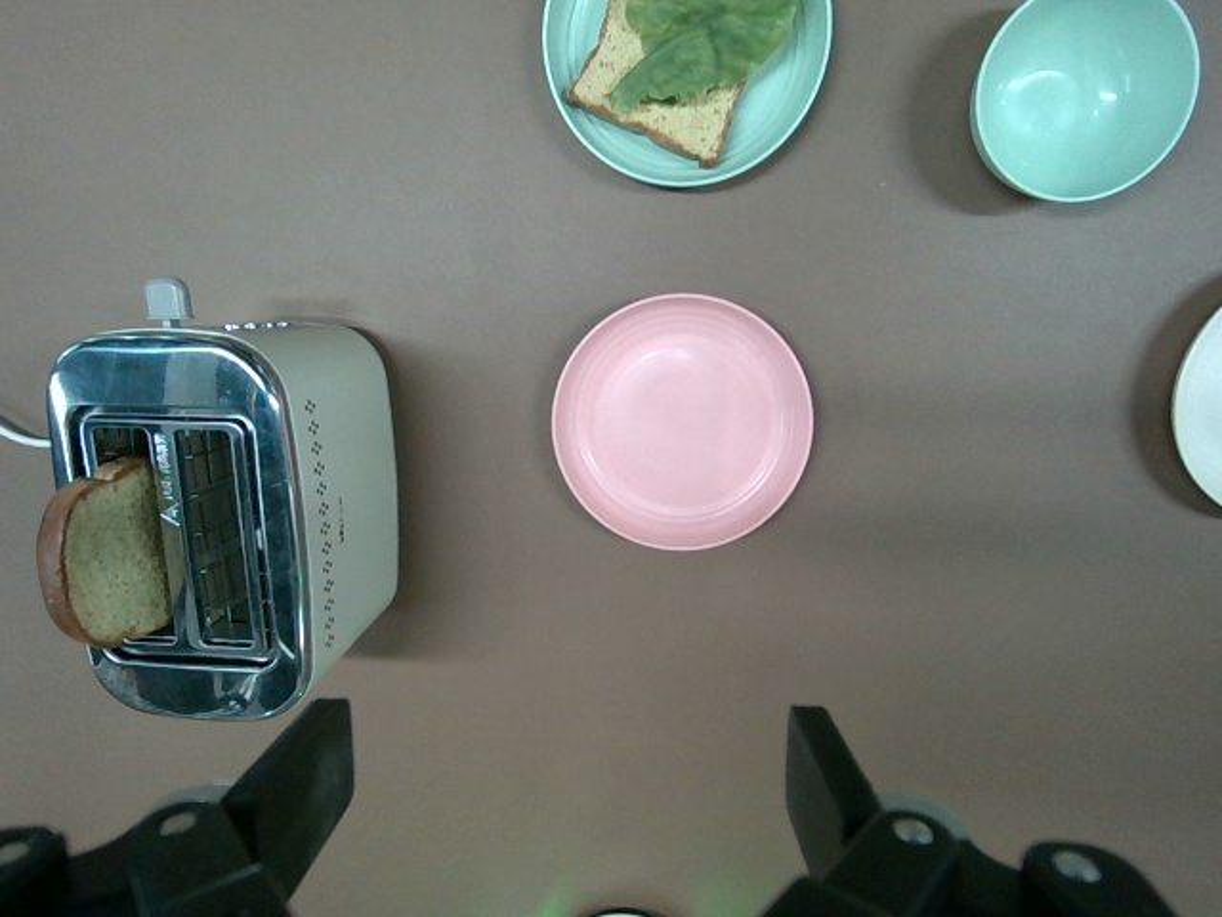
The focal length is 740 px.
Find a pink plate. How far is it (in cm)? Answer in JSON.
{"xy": [680, 411], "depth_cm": 58.4}
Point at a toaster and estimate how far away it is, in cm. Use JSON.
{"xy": [256, 421], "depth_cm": 42.5}
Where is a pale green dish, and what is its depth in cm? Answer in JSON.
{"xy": [1089, 85], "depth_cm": 49.9}
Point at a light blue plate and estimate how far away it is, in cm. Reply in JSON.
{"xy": [778, 96], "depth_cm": 51.7}
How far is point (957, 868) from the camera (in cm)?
9.9
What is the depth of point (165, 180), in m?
0.575
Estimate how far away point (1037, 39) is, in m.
0.488
